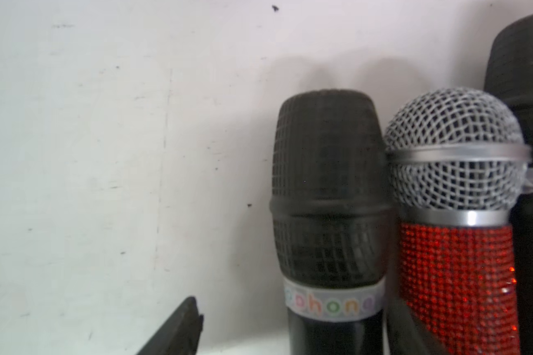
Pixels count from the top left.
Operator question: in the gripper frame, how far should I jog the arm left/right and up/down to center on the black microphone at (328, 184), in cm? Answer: right: 1.1 and up: 3.9
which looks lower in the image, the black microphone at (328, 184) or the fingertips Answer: the fingertips
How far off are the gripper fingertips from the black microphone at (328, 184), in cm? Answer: 4.4
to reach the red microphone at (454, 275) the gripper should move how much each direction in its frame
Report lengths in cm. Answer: right: 5.4, up: 1.2 and forward: 0.5
